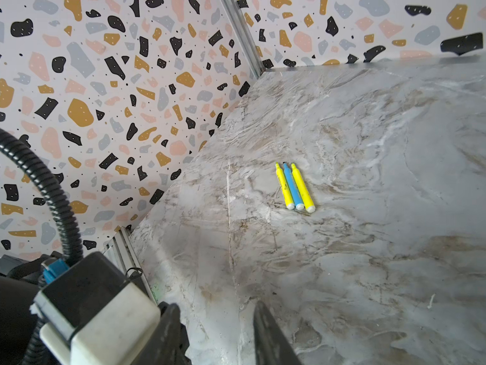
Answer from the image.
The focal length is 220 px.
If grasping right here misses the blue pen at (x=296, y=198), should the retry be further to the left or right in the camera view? right
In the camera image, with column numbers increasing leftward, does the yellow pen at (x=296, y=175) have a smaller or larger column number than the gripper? smaller
